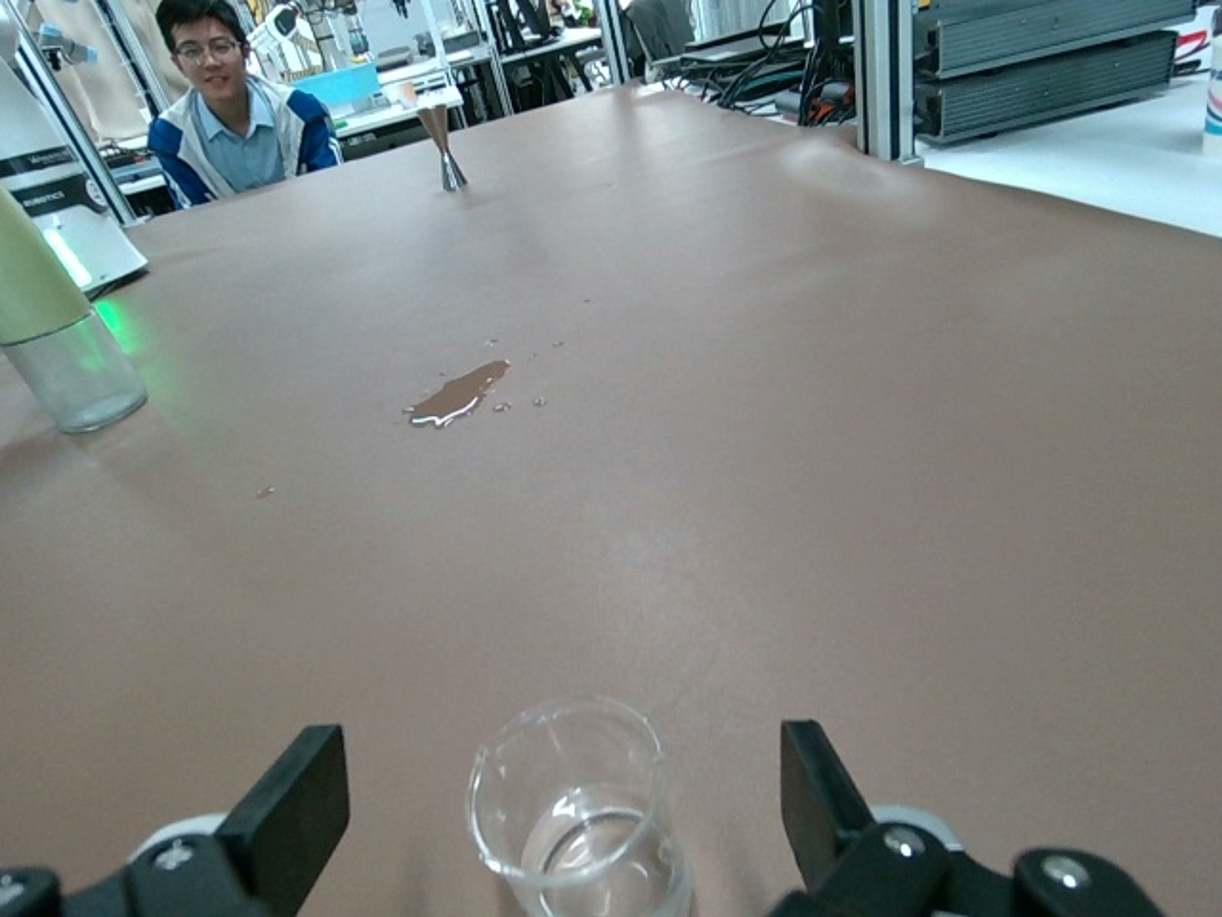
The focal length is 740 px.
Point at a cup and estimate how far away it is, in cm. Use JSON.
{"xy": [566, 793], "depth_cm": 24.0}
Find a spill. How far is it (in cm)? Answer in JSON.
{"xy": [461, 396], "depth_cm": 50.9}
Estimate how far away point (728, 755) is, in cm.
23.9
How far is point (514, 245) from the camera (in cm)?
79.2
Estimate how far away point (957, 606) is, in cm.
26.8
